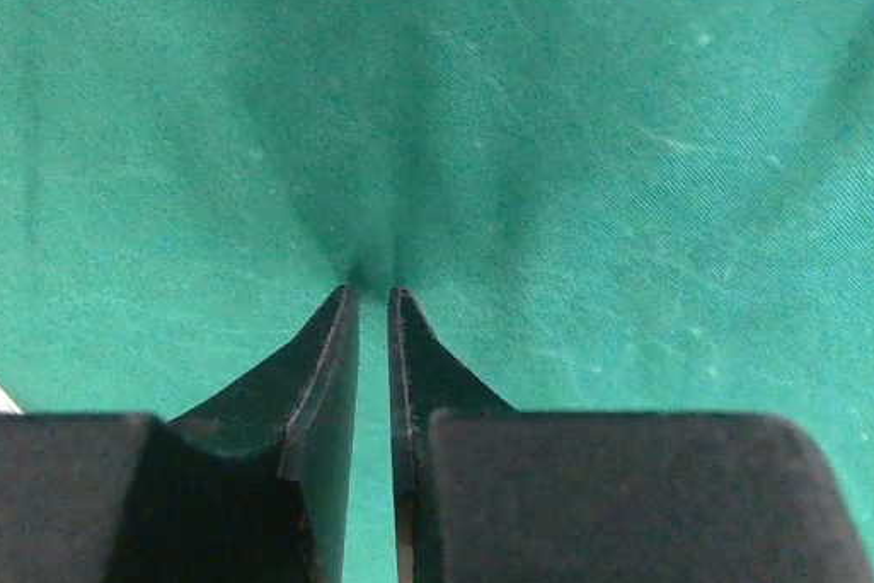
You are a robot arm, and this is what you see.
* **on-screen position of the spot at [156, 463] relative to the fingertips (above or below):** below
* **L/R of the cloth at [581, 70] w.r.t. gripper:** right
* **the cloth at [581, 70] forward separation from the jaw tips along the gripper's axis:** 21 millimetres
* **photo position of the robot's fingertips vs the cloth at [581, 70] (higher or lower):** lower
